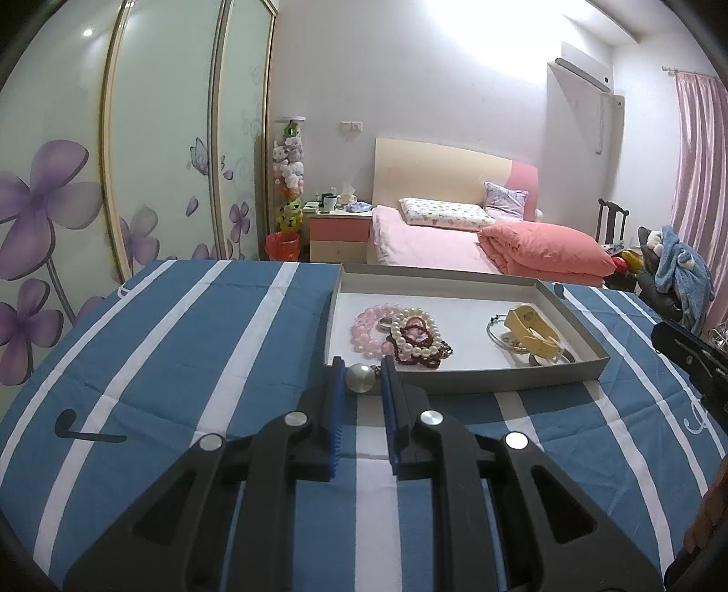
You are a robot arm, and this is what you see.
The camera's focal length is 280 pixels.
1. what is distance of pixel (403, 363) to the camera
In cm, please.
26.8
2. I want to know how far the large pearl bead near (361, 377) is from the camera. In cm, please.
11.8
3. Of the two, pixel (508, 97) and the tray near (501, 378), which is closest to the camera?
tray near (501, 378)
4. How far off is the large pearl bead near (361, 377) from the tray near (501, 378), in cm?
16.9
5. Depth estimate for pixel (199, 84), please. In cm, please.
87.9
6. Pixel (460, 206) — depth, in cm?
197.0
